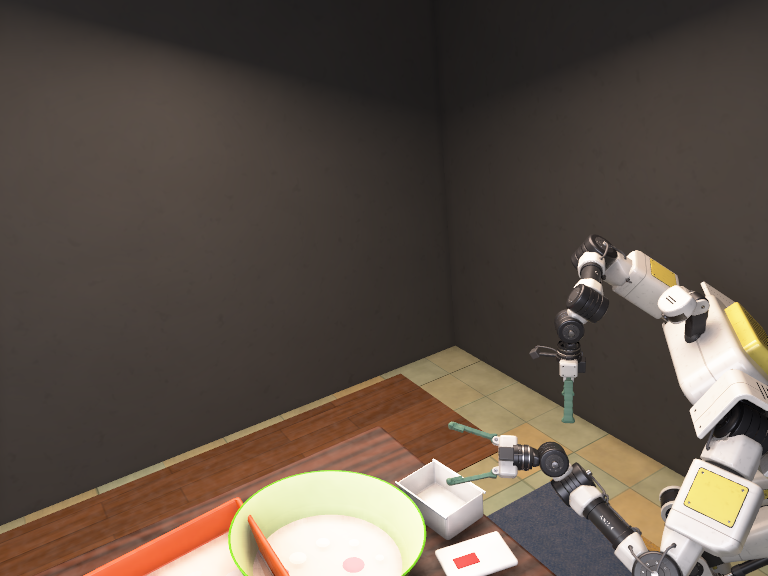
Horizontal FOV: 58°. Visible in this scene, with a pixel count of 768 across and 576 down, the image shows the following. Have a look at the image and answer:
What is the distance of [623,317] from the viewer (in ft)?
9.959

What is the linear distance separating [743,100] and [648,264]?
0.718m

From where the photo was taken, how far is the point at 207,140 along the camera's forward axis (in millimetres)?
3131

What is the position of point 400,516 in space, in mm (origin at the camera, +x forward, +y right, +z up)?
(1824, 43, -600)

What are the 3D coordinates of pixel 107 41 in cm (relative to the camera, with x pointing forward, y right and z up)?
(280.5, -111.7, 99.5)

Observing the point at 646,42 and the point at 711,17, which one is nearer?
the point at 711,17

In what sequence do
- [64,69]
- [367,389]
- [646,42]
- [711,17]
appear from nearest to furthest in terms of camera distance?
[711,17], [646,42], [64,69], [367,389]

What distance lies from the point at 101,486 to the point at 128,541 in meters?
1.553

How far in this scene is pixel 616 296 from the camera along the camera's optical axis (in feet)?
9.960

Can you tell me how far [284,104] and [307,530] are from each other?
2.094 meters

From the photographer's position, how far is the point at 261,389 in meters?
3.651

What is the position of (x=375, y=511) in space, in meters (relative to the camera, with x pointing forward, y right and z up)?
(1.882, -0.023, -0.606)

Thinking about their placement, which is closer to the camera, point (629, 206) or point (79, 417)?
point (629, 206)

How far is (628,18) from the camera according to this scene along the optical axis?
2.591 m

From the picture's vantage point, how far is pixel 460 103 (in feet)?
11.760

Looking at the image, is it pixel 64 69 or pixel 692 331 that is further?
pixel 64 69

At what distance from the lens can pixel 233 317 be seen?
11.311 feet

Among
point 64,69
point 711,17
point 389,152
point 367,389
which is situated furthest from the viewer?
point 367,389

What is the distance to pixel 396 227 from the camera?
3813 millimetres

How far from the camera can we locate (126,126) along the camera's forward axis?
2.934m

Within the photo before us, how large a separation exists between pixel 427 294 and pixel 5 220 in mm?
2207

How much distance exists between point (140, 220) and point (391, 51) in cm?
148.7

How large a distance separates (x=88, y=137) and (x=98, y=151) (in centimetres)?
6.7
